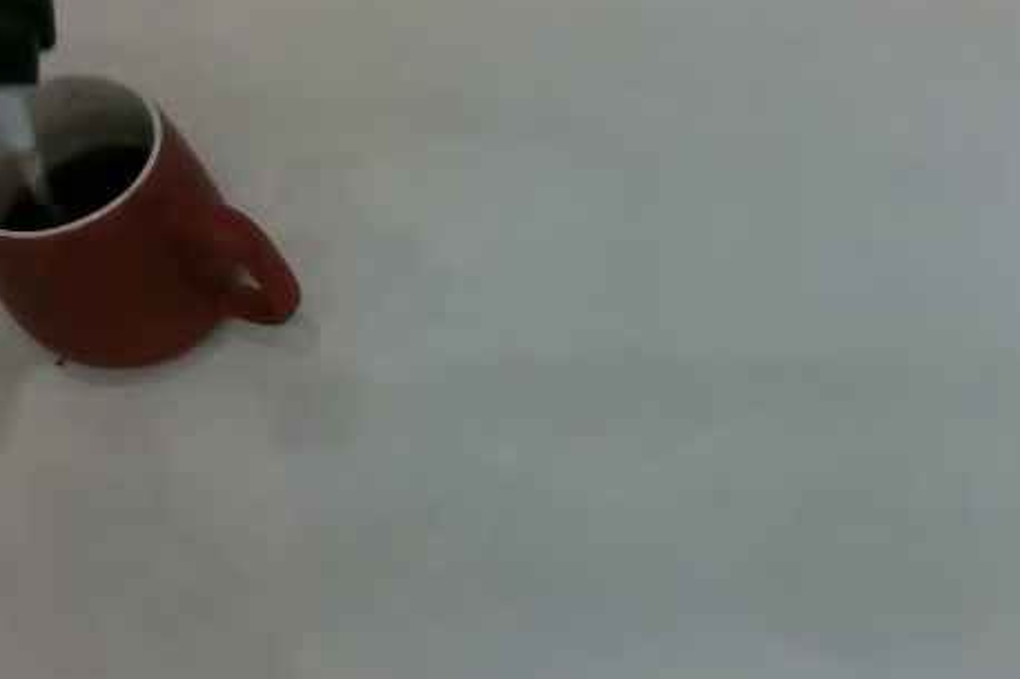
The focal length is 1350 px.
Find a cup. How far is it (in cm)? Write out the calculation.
Pixel: (110, 288)
Edges: (13, 315), (198, 161)
Size in pixels = √((198 - 13)² + (315 - 161)²) = 241 px
Real size ≈ 9.1 cm
Distance = focal length · real size / size in pixels = 1350 · 9.1 / 241 = 51.0 cm
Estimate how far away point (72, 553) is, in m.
0.51
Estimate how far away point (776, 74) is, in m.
0.63
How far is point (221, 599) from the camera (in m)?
0.50
